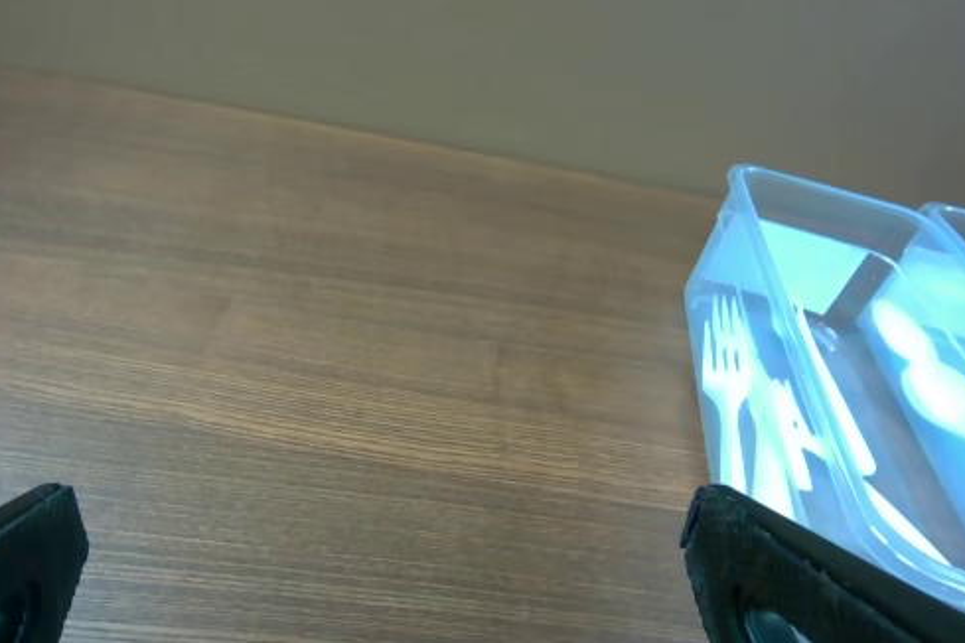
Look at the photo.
Operator: Determine the left-right offset of the white fork from the fingertips. I need it in cm.
Robot: 19.7 cm to the right
Operator: How far must I push the gripper forward so the fingertips line up with the white fork in cm?
Robot: 25.0 cm
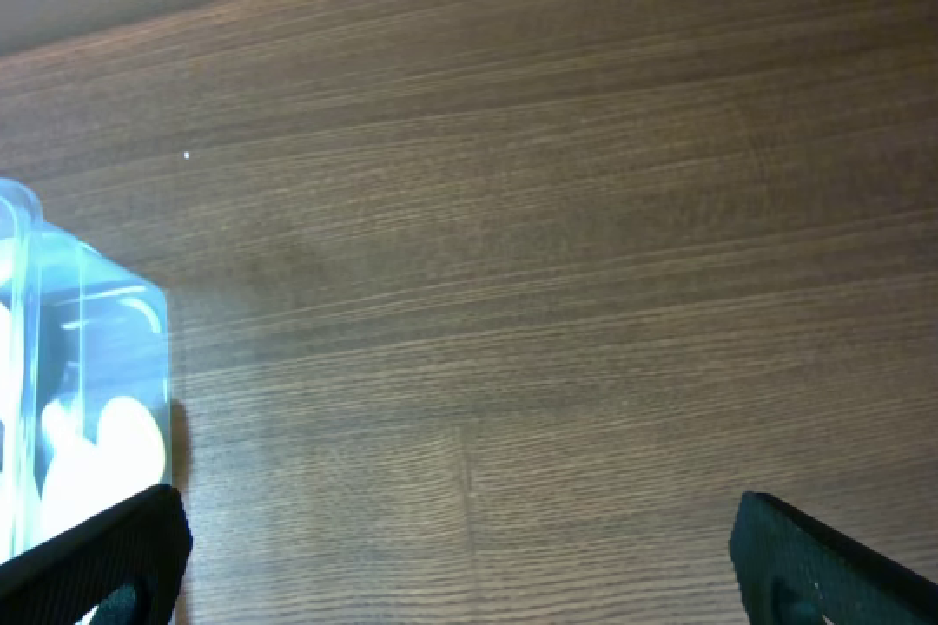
Operator: Determine the left-right offset of the container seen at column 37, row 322 from the fingertips. I need it in cm.
Robot: 22.1 cm to the left
Operator: How far must I push the gripper forward so the fingertips line up with the container in cm?
Robot: 18.9 cm
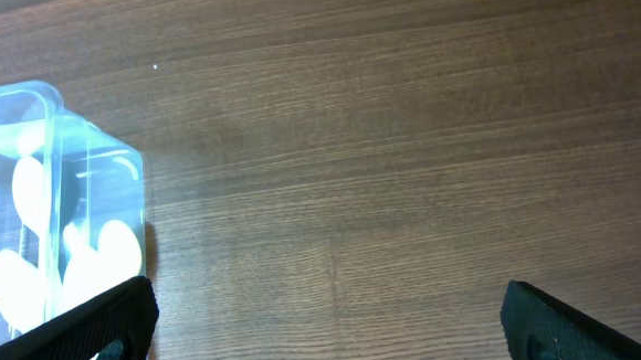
Operator: Determine the left-right offset of the container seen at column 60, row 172 from the fingertips. I need it in cm.
Robot: 22.2 cm to the left
Operator: How far must I push the gripper forward so the fingertips line up with the container in cm?
Robot: 19.0 cm
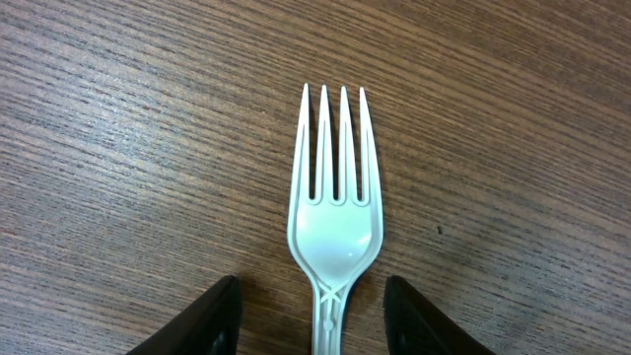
Operator: Determine the left-right offset of the white fork from the fingertips. I need it in cm.
Robot: 0.7 cm to the right
Operator: How far must I push the gripper forward so the fingertips line up with the white fork in cm?
Robot: 1.4 cm
